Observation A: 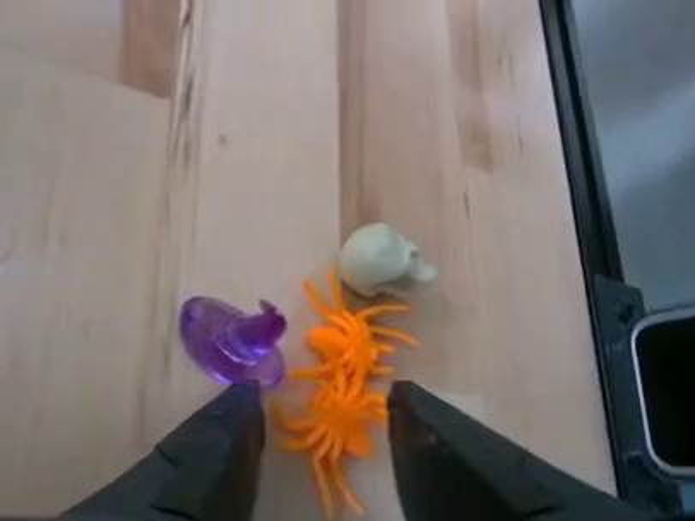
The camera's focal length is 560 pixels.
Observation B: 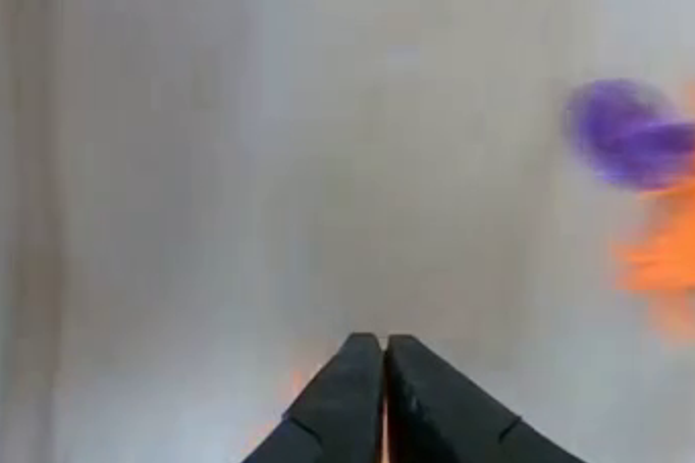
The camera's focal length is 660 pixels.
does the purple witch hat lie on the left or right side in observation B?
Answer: right
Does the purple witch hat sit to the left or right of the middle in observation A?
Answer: left
